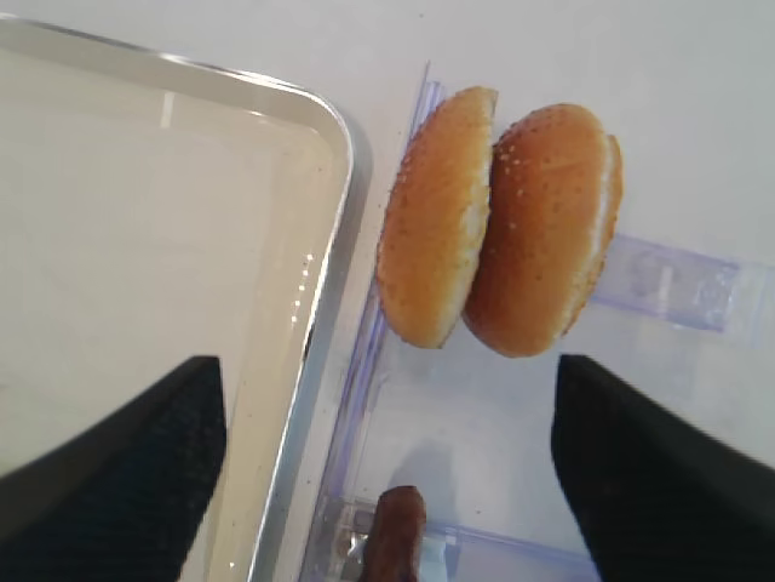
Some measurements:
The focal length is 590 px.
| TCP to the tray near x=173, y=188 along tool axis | 0.16 m |
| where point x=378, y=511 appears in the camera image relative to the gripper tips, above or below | below |
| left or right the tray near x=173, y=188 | left |
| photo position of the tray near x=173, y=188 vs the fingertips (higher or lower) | higher |
